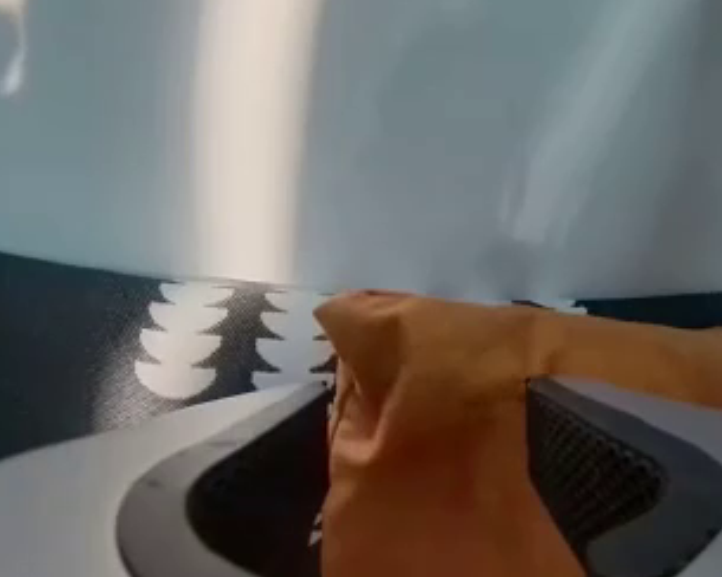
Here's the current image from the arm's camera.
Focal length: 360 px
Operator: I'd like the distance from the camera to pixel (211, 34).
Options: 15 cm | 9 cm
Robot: 15 cm
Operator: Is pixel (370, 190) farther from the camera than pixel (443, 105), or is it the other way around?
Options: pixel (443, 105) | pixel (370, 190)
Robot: pixel (370, 190)
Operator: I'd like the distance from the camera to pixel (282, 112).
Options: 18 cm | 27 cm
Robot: 18 cm
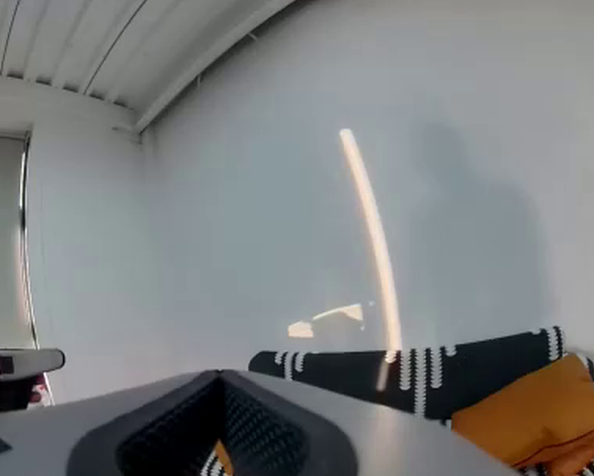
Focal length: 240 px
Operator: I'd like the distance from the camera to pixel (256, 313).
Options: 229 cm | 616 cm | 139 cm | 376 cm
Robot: 139 cm
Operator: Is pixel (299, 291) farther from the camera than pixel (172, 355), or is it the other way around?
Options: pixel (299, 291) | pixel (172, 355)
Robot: pixel (172, 355)
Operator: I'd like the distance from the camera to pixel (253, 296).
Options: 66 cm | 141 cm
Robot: 141 cm
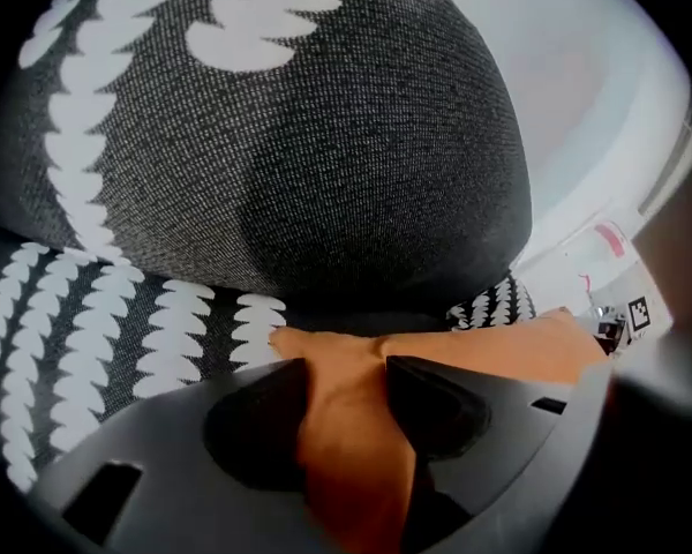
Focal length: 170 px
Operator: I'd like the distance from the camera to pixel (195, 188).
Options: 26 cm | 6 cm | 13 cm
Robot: 6 cm
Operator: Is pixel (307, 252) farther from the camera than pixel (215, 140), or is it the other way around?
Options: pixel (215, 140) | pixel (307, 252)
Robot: pixel (307, 252)
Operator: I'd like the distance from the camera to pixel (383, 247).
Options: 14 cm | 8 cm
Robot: 14 cm
